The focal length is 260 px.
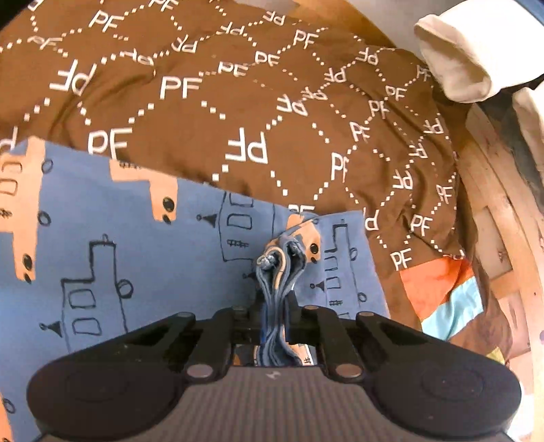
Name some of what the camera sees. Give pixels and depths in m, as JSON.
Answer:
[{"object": "blue pants", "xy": [135, 257], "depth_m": 0.131}, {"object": "brown bedspread", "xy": [238, 111], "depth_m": 0.185}]

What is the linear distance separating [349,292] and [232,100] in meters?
0.19

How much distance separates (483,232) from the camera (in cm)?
40.9

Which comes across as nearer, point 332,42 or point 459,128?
point 332,42

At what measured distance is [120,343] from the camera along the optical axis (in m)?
0.07

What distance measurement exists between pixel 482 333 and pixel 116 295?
43.5 centimetres

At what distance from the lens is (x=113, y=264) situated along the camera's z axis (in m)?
0.12

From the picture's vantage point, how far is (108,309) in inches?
4.51

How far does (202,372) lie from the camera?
0.06m

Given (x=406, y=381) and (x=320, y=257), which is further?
(x=320, y=257)

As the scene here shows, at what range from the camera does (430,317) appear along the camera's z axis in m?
0.26

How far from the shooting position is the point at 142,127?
14.9 cm

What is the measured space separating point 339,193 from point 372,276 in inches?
3.37

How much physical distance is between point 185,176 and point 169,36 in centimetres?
18.1

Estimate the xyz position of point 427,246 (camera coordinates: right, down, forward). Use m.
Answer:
(0.203, 0.031, 0.285)

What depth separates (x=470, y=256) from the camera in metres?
0.29

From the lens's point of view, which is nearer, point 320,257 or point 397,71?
point 320,257

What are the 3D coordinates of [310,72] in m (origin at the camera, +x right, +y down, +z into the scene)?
(0.050, -0.197, 0.292)
